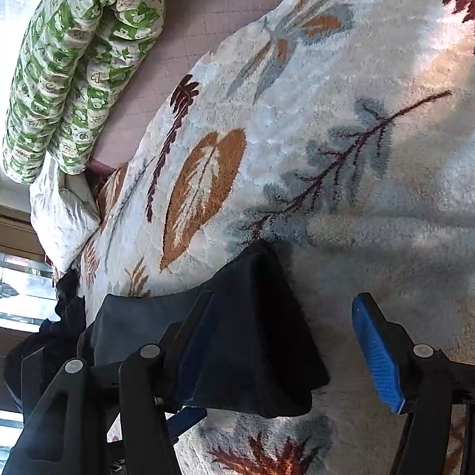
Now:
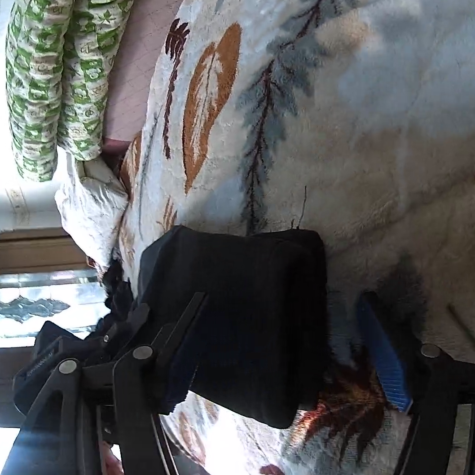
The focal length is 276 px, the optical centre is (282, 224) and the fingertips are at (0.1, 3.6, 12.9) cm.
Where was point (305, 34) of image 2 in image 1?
[300, 209]
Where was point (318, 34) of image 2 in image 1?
[310, 225]
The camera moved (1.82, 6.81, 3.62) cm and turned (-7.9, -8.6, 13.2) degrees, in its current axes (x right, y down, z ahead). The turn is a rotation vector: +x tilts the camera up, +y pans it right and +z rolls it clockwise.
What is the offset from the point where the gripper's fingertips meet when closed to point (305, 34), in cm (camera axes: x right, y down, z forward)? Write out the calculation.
Match in image 1: (300, 209)
Lens distortion: too large to triangulate
Depth by eye ≈ 13.1 cm
Right of the camera ≈ 1.3 cm
Down from the camera ≈ -10.9 cm
Offset = (right, down, depth) − fingertips = (1.3, -10.9, 13.1) − (0.1, 3.6, 12.9) = (1.2, -14.5, 0.2) cm
Between the fingers? no
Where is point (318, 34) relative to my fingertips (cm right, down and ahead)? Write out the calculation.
Match in image 1: (310, 225)
Lens distortion: too large to triangulate
Depth by eye ≈ 11.6 cm
Right of the camera ≈ 1.8 cm
Down from the camera ≈ -9.7 cm
Offset = (right, down, depth) − fingertips = (1.8, -9.7, 11.6) − (0.1, 3.6, 12.9) = (1.7, -13.3, -1.3) cm
Between the fingers? no
